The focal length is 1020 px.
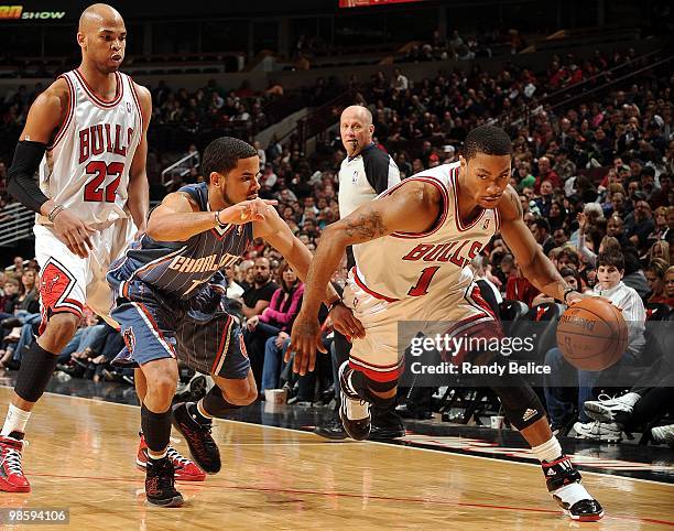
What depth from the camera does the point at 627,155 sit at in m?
12.8

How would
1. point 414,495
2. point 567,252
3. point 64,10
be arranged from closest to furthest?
point 414,495, point 567,252, point 64,10

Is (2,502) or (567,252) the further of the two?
(567,252)

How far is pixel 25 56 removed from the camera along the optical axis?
29297 mm

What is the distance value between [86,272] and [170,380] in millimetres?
870

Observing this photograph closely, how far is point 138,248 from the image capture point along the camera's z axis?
15.0ft

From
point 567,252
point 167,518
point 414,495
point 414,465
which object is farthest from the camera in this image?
point 567,252

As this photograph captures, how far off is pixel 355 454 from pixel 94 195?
7.56ft

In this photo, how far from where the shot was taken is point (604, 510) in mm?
4301

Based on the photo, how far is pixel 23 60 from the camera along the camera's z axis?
2867cm

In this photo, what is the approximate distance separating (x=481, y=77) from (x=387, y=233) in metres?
16.8

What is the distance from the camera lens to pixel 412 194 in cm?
416

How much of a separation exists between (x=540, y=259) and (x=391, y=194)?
0.78m

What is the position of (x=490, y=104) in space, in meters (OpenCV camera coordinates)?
(2.84, -2.99, 18.81)

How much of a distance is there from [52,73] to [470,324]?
2492 centimetres

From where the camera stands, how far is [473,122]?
1806cm

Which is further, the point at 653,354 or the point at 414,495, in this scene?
the point at 653,354

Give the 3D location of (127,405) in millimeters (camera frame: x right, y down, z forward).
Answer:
(-1860, 1245, 9008)

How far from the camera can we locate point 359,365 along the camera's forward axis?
5016mm

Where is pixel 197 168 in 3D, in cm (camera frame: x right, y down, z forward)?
(-281, -196, 2047)

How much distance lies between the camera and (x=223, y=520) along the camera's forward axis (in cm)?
391

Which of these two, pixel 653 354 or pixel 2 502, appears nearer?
pixel 2 502

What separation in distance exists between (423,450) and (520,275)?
2.67 meters
